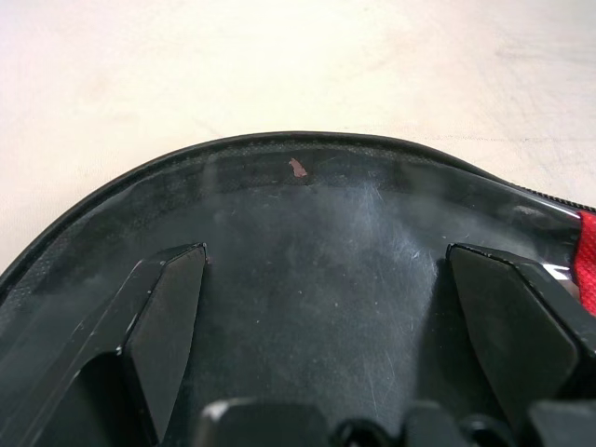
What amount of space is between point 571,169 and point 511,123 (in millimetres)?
31

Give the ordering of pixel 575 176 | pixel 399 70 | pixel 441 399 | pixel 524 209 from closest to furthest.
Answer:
pixel 441 399, pixel 524 209, pixel 575 176, pixel 399 70

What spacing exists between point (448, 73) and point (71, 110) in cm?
18.2

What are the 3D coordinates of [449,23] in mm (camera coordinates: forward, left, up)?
(216, -88, 118)

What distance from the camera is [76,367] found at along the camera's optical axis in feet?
0.178

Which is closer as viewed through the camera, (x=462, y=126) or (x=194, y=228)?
(x=194, y=228)

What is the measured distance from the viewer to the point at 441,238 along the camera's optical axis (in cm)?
11.0

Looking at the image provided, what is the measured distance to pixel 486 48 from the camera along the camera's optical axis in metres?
0.199

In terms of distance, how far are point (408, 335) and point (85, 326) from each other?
0.072m

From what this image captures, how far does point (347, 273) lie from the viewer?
104 millimetres

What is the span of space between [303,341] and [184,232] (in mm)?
49

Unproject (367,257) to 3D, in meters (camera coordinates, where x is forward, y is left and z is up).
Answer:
(0.107, -0.020, -0.009)

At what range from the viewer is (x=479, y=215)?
0.112 meters

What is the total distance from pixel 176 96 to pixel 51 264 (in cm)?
10.2

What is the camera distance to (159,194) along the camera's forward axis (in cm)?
11.9

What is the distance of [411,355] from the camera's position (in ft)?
0.300

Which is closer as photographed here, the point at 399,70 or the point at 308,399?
the point at 308,399

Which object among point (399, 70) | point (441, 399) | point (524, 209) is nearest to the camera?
point (441, 399)

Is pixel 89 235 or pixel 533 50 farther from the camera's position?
pixel 533 50

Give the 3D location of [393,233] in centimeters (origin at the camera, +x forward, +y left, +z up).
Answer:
(11.2, -2.8, -0.2)

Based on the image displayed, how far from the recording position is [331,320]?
0.097m

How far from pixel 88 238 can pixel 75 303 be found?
0.065 ft

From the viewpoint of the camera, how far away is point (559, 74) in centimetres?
18.4
